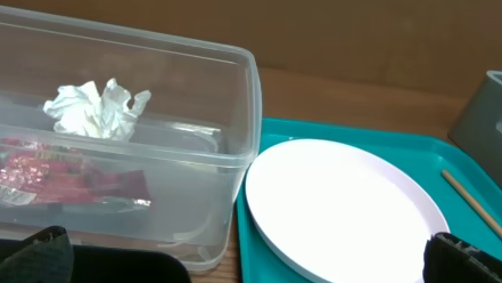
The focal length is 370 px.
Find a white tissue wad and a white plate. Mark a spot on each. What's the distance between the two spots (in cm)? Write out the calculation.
White tissue wad: at (93, 115), depth: about 32.8 cm
White plate: at (348, 219), depth: about 33.9 cm
Difference in the image plane: about 24.8 cm
Depth difference = 33.9 - 32.8 = 1.1 cm
Straight-line distance = sqrt(difference in the image plane^2 + depth difference^2) = sqrt(24.8^2 + 1.1^2) = 24.8 cm
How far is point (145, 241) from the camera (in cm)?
27.5
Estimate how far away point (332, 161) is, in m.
0.401
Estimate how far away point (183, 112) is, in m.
0.410
